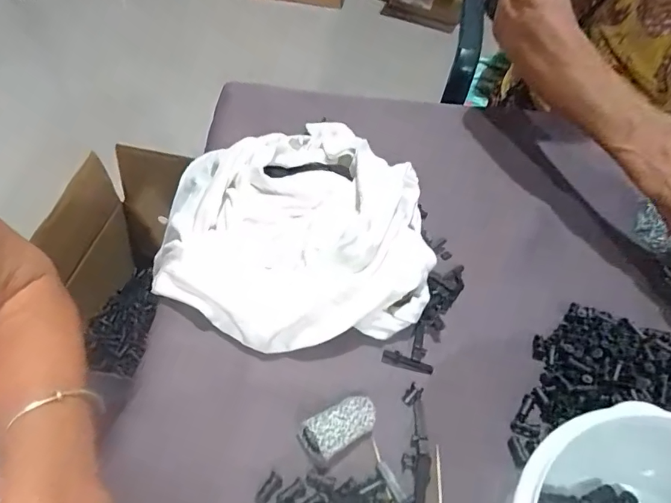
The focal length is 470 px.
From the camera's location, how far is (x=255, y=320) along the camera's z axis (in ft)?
1.030

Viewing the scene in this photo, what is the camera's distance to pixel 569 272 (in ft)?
1.278

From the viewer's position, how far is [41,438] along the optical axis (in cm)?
23.7

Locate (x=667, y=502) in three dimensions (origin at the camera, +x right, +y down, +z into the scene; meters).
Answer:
(0.188, 0.142, 0.269)

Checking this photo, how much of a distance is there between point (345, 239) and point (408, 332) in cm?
8.3

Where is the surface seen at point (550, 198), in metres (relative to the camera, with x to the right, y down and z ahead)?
(0.204, -0.051, 0.450)

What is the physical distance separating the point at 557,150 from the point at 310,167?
0.283m

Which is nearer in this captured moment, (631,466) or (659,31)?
(631,466)

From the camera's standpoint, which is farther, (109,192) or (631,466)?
(109,192)

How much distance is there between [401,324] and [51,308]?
0.232 m

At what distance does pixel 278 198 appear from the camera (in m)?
0.373

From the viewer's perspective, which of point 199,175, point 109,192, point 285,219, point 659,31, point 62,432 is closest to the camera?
point 62,432

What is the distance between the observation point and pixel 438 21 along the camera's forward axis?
5.815 ft

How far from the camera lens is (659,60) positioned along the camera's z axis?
0.500 m

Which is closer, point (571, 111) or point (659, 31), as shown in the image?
point (571, 111)

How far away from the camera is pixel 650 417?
9.29 inches

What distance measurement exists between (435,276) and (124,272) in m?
0.682

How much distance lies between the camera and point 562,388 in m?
0.317

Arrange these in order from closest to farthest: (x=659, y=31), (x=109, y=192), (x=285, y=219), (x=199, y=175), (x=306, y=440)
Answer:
(x=306, y=440) < (x=285, y=219) < (x=199, y=175) < (x=659, y=31) < (x=109, y=192)

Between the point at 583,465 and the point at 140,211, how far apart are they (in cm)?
76.2

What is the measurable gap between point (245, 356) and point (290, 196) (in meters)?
0.130

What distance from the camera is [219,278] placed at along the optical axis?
0.330m

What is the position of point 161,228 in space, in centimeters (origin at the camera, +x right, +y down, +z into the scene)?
(-31.3, -4.1, 84.0)
